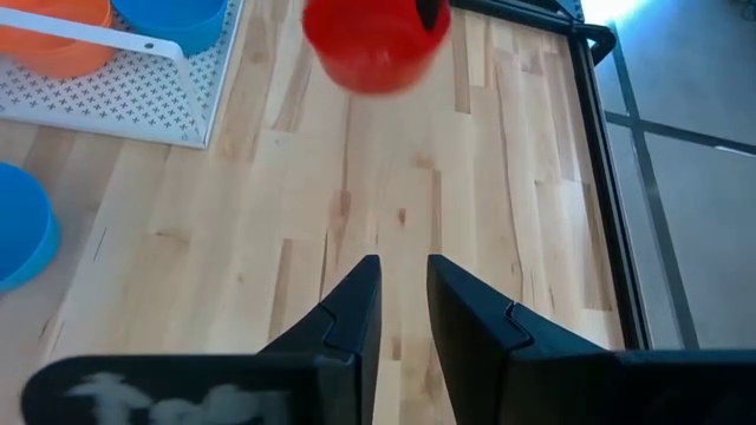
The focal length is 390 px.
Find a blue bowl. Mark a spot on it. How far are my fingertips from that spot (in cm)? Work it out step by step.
Where the fingertips would meet: pixel (412, 276), depth ~ 10.9 cm
Blue bowl: pixel (30, 230), depth ~ 33.5 cm
Forward = object depth - fingertip depth = 33.5 - 10.9 = 22.6 cm
Right of the fingertips ~ -31.4 cm
Down from the fingertips ~ -0.1 cm
Straight-line distance = sqrt(forward**2 + right**2 + down**2) = sqrt(22.6**2 + (-31.4)**2 + (-0.1)**2) = 38.7 cm
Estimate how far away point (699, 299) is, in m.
1.62
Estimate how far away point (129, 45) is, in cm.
28.9
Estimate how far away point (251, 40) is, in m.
0.49
